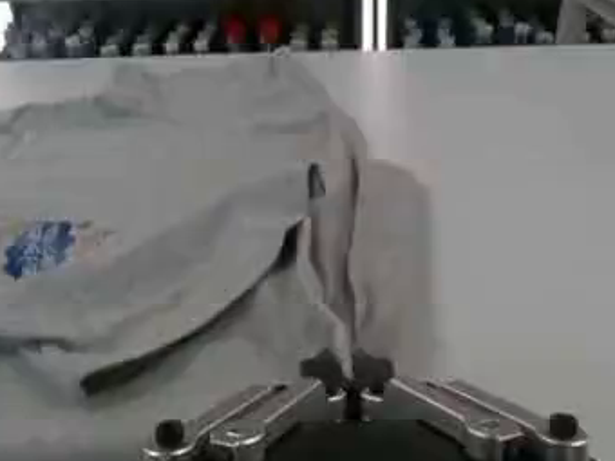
> Can you tell how far the fabric at (109, 241) is from the camera?
Approximately 33.6 cm
> Need depth of the point at (96, 322) from the camera.
Approximately 27.7 cm
> From this vantage point, how far off is the point at (116, 172)?
Approximately 41.1 cm
> What's the 3D distance the fabric at (109, 241) to the point at (0, 237)?
Approximately 6.6 cm
> Estimate the distance that separates the point at (447, 93) and the point at (272, 232).
Approximately 25.9 cm
> Straight-line distance, the point at (550, 216) to the point at (116, 172)?
Approximately 28.0 cm
> Give me the range from the camera to the point at (91, 291).
Approximately 29.8 cm
